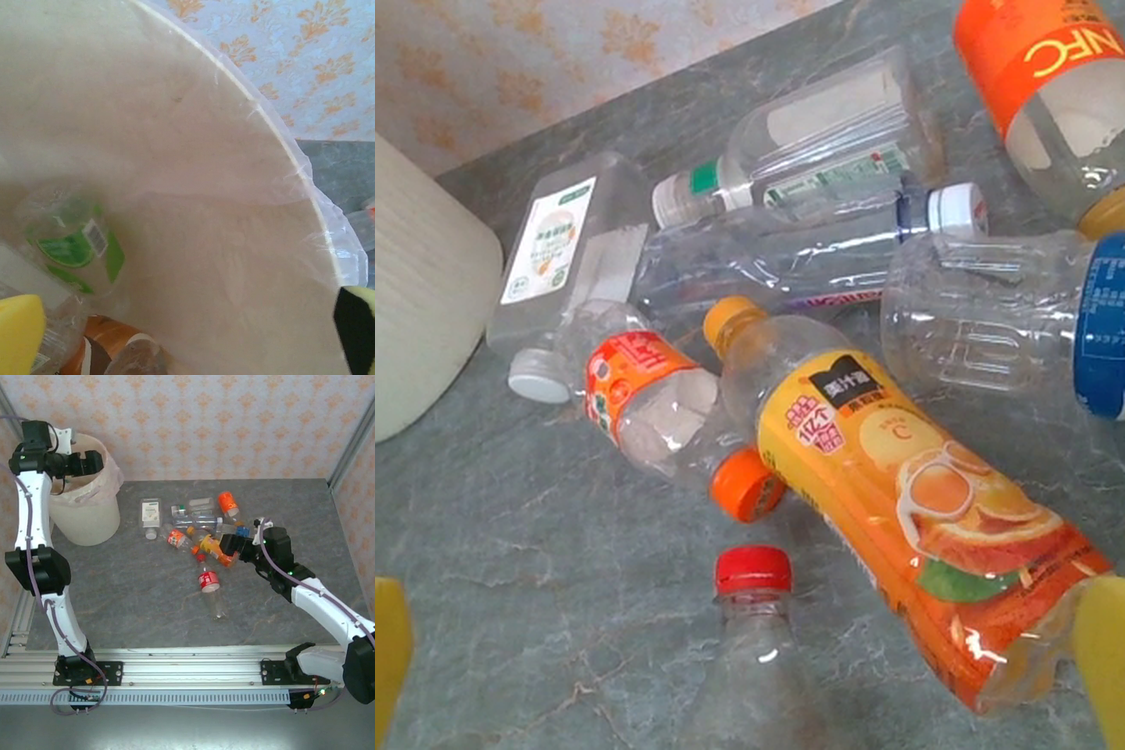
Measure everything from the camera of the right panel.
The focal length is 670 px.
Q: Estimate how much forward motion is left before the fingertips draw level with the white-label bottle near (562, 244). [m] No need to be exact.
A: around 0.34 meters
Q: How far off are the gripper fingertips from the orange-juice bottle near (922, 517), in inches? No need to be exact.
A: around 5 inches
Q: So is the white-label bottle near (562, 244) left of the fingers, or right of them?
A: left
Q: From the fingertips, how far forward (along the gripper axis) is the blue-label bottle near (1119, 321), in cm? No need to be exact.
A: around 12 centimeters
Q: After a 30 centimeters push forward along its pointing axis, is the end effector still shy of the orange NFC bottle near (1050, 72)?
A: no
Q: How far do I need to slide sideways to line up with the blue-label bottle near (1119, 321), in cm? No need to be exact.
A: right 12 centimeters
